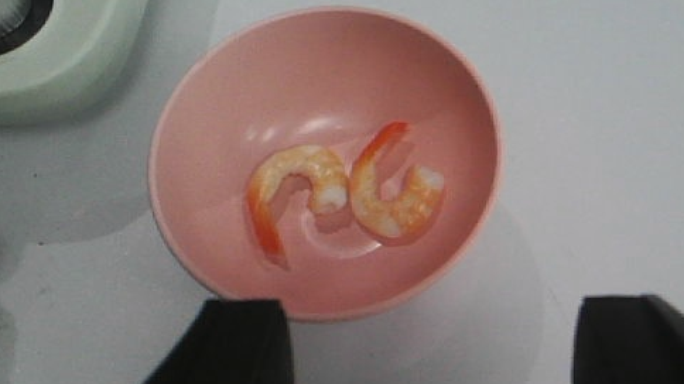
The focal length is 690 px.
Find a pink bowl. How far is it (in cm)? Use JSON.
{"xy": [315, 75], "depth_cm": 31.3}
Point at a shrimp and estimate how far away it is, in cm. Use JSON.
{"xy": [400, 216], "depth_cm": 30.3}
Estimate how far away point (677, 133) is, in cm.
33.9
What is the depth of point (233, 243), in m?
0.290
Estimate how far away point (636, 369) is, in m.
0.092
